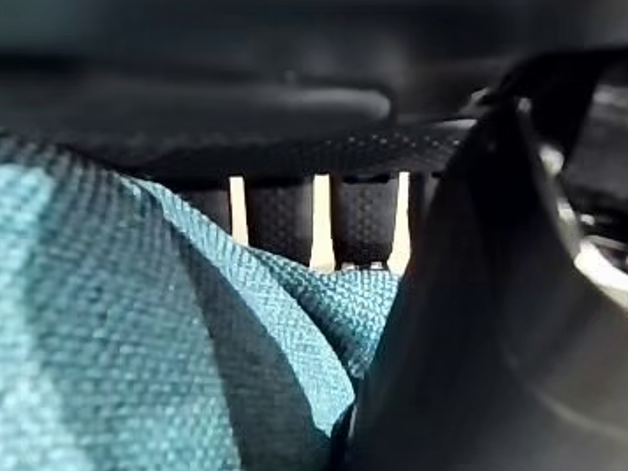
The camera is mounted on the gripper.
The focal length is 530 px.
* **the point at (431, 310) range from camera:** 7.4 centimeters
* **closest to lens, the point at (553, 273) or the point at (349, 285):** the point at (553, 273)
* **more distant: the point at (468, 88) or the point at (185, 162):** the point at (185, 162)
